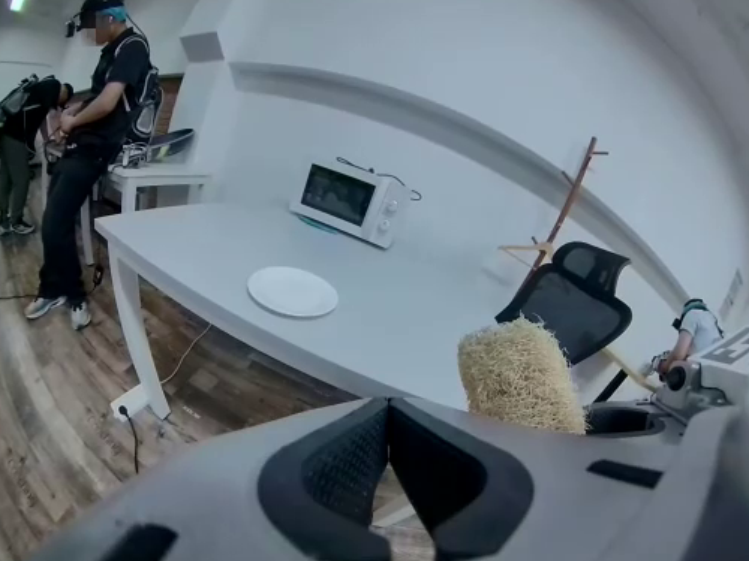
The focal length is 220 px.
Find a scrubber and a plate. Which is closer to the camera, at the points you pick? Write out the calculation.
Scrubber: pixel (522, 373), depth: about 10.6 cm
Plate: pixel (291, 292), depth: about 35.9 cm
Comparison: 10.6 < 35.9
Closer: scrubber
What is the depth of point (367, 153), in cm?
114.8
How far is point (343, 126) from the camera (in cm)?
110.8
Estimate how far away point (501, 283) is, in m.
1.33
